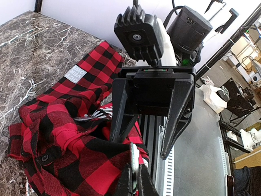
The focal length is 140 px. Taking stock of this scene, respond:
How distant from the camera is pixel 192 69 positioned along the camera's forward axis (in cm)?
15.3

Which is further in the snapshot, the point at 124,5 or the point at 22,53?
the point at 124,5

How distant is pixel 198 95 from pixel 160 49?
0.737 m

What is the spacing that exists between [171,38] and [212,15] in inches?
8.96

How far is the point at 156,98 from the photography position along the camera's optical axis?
17.9cm

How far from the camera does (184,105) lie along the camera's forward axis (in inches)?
5.10

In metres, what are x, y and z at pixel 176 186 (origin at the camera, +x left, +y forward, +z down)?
(-0.150, 0.359, 0.277)

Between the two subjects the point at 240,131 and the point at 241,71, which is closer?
the point at 241,71

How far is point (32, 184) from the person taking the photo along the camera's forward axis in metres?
0.202

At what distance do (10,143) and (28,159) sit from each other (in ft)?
0.174

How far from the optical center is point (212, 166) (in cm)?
47.9

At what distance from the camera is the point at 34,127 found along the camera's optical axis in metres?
0.185

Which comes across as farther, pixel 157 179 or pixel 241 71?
pixel 241 71

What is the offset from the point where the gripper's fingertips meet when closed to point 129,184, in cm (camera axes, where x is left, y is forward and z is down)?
(0.2, -2.5, -0.6)

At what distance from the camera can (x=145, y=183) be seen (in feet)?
0.222

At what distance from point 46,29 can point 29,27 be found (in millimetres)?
83

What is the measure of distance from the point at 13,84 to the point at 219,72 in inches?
197.75

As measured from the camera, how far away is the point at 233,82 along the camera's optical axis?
2875mm

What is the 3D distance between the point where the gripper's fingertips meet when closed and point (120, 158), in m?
0.030

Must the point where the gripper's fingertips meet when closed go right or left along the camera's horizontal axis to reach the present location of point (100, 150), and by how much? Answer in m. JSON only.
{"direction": "left", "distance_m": 0.031}

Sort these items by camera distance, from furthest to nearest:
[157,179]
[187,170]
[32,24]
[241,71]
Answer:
1. [241,71]
2. [32,24]
3. [187,170]
4. [157,179]

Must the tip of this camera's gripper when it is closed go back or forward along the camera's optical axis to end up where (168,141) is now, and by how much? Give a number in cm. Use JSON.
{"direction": "forward", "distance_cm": 2.6}

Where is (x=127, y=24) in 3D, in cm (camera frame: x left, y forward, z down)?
(0.0, 10.3, -5.9)

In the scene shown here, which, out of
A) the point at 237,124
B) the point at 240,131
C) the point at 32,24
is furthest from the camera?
the point at 237,124

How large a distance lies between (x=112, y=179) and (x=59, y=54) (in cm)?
47.2

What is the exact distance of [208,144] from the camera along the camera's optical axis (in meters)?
0.546

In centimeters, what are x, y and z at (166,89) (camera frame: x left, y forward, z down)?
(-4.5, 16.1, -1.0)
